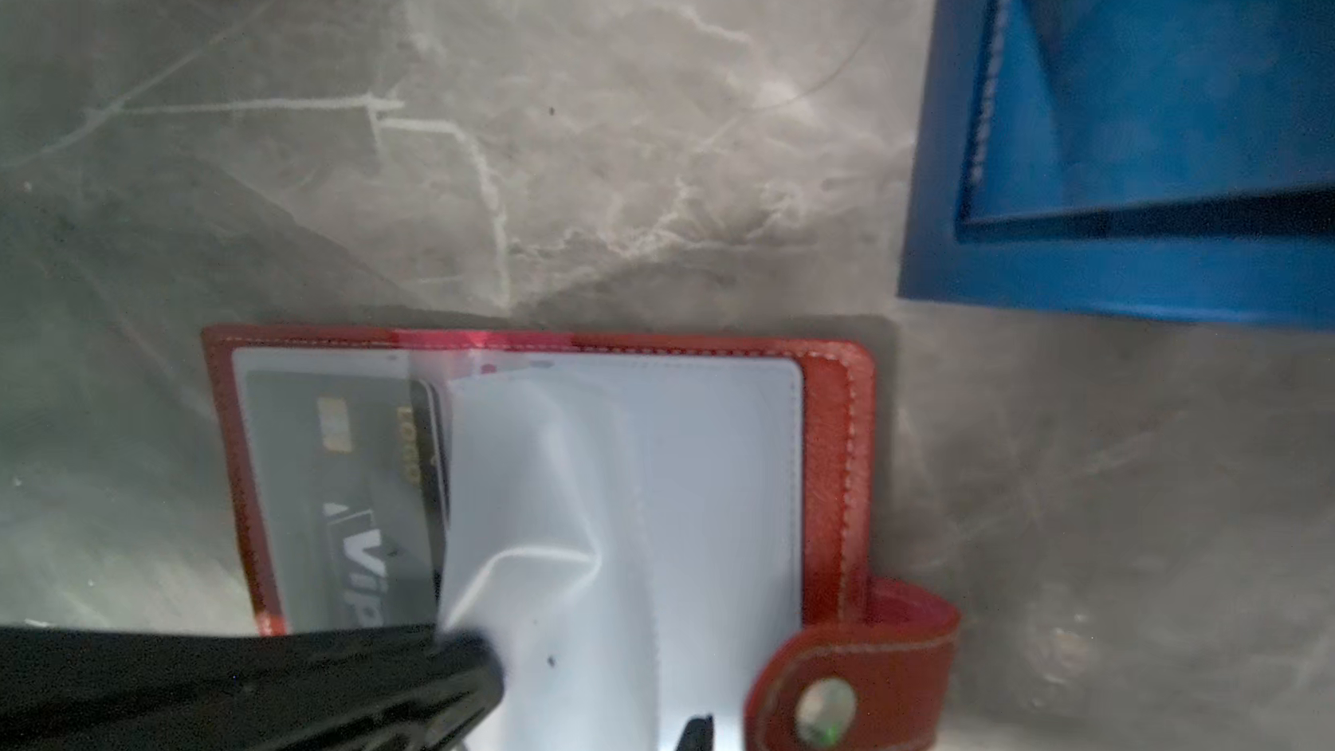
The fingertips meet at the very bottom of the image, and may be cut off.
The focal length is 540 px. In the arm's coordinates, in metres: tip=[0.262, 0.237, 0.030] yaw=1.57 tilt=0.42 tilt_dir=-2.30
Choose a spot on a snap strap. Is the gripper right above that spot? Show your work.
Snap strap: at (850, 687)
Spot straight below the gripper: (757, 688)
Offset right in the image: about 0.020 m
Offset up in the image: about 0.021 m
Image right, in the arm's axes = (cos(yaw), sin(yaw)) = (cos(1.57), sin(1.57)) = (0.001, 1.000)
Image up, in the arm's axes = (-sin(yaw), cos(yaw)) = (-1.000, 0.001)
Move = offset right * image right + offset up * image up = 0.020 * (0.001, 1.000) + 0.021 * (-1.000, 0.001) = (-0.021, 0.020) m
Target = tip + move = (0.262, 0.237) + (-0.021, 0.020) = (0.241, 0.257) m
Distance to move = sqrt((-0.021)^2 + 0.020^2) = 0.029 m
Lined up (within 0.02 m)? 0.029 >= 0.02, so no
